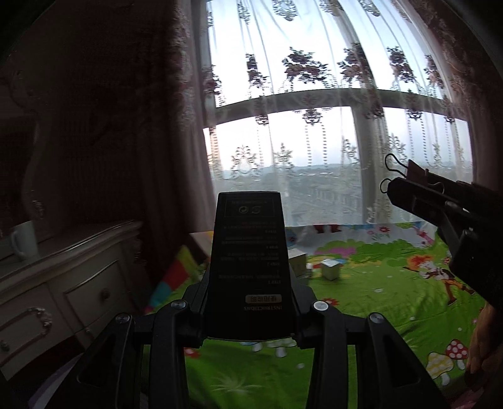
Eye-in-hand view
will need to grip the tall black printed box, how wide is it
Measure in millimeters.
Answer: 39 millimeters
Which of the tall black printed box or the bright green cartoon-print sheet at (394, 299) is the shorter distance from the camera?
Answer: The tall black printed box
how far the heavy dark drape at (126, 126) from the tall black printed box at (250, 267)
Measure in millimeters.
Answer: 693 millimeters
